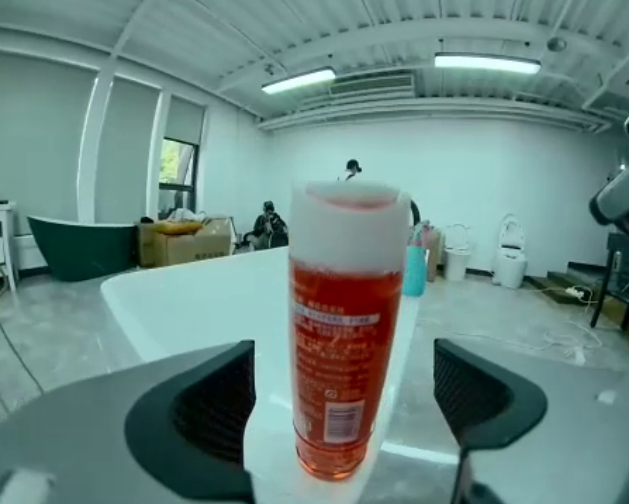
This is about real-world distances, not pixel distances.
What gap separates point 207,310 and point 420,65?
3104 millimetres

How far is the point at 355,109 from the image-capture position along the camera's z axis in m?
2.834

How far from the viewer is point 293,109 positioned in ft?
11.898

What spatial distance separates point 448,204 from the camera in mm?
2707

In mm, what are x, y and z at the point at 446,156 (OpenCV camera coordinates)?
(1930, -1421, 2612)

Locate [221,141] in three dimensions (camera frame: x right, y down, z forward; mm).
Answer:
(-1643, -1885, 3341)

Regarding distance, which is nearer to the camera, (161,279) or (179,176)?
(161,279)

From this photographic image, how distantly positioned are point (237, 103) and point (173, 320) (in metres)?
4.049

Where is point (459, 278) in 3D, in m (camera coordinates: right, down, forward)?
(1.876, 0.355, 2.384)

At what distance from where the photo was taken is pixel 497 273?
222.1 centimetres

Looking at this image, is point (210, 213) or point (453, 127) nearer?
point (453, 127)

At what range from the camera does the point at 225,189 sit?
3.614 metres

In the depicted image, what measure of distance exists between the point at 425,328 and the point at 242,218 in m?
3.619

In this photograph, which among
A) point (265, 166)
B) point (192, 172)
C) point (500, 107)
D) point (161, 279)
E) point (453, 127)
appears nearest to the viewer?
point (161, 279)

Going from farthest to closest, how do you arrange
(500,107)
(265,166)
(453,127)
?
(265,166)
(453,127)
(500,107)

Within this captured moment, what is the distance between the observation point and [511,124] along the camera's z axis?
2026mm

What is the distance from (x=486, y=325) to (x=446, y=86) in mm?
3244

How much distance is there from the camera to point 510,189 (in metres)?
2.213

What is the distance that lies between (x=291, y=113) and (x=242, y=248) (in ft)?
8.783

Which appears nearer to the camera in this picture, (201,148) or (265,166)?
(201,148)

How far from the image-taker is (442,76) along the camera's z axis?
6.825 feet

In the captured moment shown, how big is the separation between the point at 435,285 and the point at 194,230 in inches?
110.39

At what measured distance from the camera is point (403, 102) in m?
2.459
